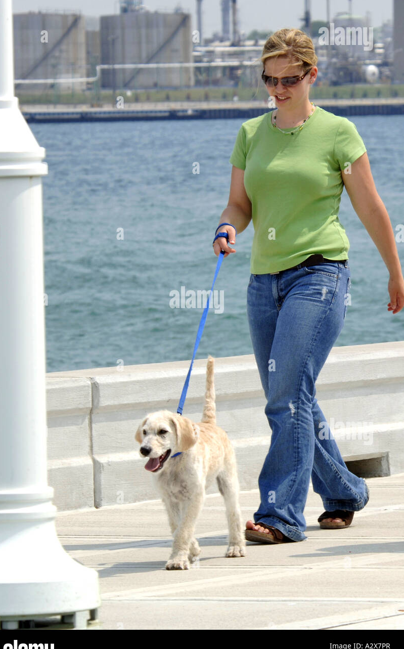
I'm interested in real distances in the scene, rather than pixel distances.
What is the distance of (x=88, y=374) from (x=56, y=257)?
35277 millimetres

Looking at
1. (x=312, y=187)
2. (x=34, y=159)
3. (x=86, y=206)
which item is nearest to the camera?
(x=34, y=159)

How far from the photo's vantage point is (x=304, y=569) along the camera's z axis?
4741mm

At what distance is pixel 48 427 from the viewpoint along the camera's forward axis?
6262 millimetres

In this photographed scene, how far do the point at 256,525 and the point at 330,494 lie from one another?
0.49m

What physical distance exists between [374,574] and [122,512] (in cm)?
204

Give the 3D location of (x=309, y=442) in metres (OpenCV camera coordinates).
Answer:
(0.48, 0.53, 5.32)

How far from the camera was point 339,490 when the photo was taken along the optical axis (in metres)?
5.63

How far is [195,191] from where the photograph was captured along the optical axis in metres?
61.4

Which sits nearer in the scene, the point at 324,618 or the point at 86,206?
the point at 324,618

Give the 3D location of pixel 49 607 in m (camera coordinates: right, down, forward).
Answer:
(-0.46, 0.85, 3.56)

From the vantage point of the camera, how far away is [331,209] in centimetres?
535

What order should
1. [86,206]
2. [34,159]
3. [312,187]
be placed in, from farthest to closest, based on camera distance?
[86,206] > [312,187] > [34,159]

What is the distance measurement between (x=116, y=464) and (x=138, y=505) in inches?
11.0

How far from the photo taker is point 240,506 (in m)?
6.36

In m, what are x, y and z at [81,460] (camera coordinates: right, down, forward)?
(-0.65, 0.72, 6.33)

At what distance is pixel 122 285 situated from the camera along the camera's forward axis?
37.1 metres

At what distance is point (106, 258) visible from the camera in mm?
40890

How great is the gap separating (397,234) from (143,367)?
4012 cm

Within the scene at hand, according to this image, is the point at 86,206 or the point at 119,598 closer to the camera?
the point at 119,598

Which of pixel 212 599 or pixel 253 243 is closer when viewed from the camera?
pixel 212 599

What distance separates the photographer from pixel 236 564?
16.3 feet
